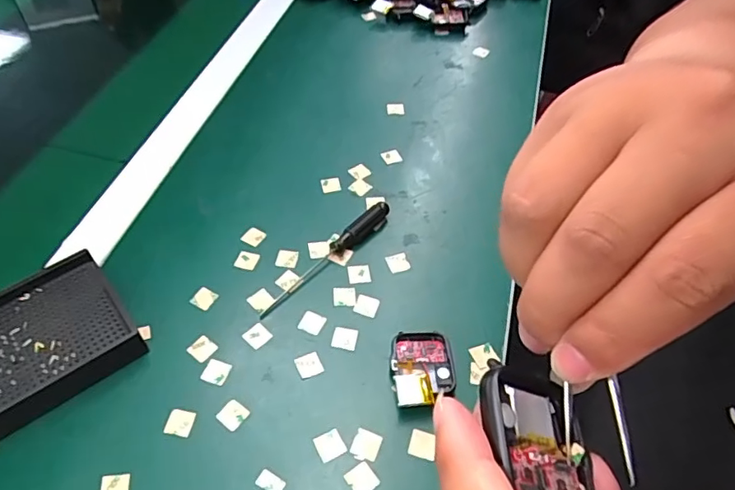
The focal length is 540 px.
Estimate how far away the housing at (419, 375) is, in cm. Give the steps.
Edges: (421, 332), (421, 406)
Actual span across the view ≈ 4.7 cm
Span in pixels = 406 - 332 = 74 px
Distance = focal length * actual span / span in pixels = 540 * 4.7 / 74 = 34.3 cm
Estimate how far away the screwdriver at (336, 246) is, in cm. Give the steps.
Edges: (259, 317), (389, 206)
Actual span across the view ≈ 12.7 cm
Span in pixels = sqrt((389 - 259)^2 + (317 - 206)^2) = 171 px
Distance = focal length * actual span / span in pixels = 540 * 12.7 / 171 = 40.1 cm
